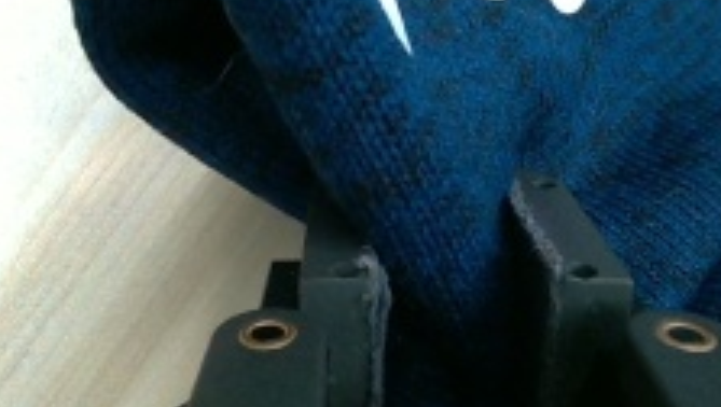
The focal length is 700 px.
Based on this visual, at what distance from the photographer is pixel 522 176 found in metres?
0.10

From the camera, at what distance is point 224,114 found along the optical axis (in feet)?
0.32

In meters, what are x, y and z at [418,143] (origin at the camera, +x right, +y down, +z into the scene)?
(0.007, -0.007, 0.084)

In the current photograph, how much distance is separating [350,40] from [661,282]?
0.241 feet

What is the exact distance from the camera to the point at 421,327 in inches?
3.58

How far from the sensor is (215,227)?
157 millimetres

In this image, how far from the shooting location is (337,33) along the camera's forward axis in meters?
0.08

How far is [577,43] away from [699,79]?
0.146ft

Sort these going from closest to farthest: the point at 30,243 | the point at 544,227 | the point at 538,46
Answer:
the point at 544,227
the point at 538,46
the point at 30,243

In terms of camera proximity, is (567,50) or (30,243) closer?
(567,50)

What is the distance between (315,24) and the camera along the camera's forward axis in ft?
0.26

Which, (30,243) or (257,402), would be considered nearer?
(257,402)

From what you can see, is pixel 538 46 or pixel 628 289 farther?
pixel 538 46

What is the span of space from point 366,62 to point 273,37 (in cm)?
1.1

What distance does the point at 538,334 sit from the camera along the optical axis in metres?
0.08

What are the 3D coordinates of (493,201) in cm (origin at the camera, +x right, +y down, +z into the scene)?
(1.7, 0.0, 9.2)

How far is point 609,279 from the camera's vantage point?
0.07m

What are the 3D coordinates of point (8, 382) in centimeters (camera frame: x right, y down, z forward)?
(-6.9, 3.5, 13.9)

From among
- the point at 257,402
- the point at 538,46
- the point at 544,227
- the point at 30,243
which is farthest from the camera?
the point at 30,243

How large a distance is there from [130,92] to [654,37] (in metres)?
0.11

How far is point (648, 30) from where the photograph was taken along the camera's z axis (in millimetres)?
143

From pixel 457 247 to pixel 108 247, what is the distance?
0.09 meters
